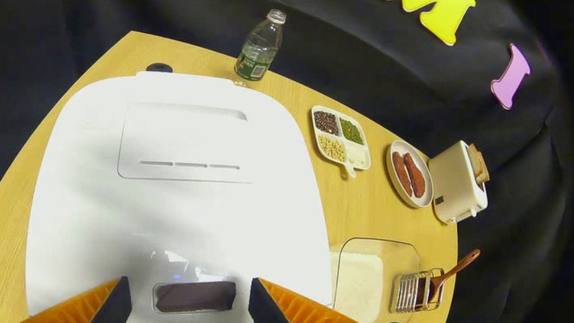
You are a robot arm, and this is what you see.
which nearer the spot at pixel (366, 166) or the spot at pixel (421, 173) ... The spot at pixel (366, 166).
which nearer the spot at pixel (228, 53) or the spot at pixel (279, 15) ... The spot at pixel (279, 15).
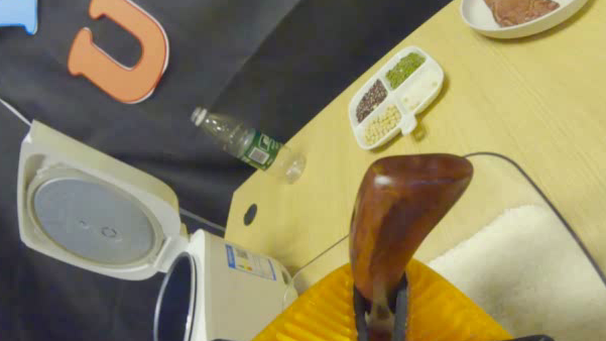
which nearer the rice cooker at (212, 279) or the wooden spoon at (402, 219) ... The wooden spoon.
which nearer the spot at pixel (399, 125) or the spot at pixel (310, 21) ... The spot at pixel (399, 125).
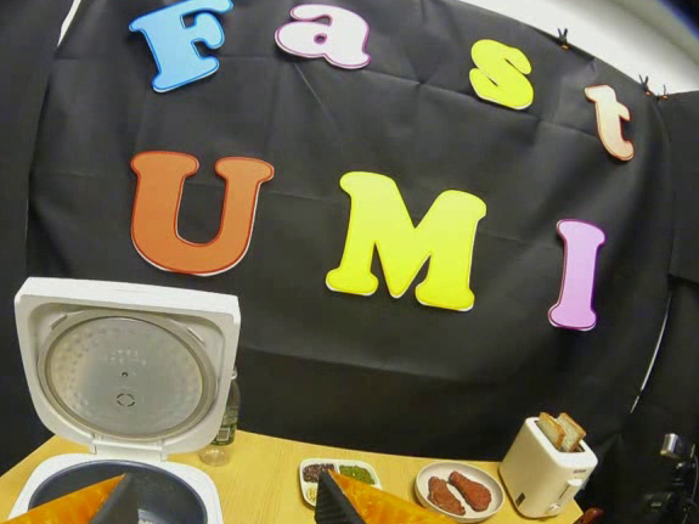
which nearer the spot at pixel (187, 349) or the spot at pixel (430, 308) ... The spot at pixel (187, 349).
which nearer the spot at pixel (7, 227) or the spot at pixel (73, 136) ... The spot at pixel (7, 227).
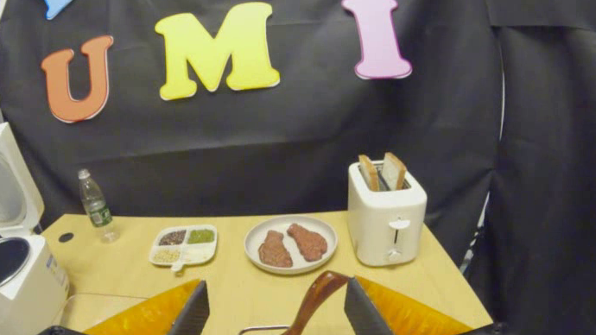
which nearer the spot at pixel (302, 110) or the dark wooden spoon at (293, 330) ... The dark wooden spoon at (293, 330).
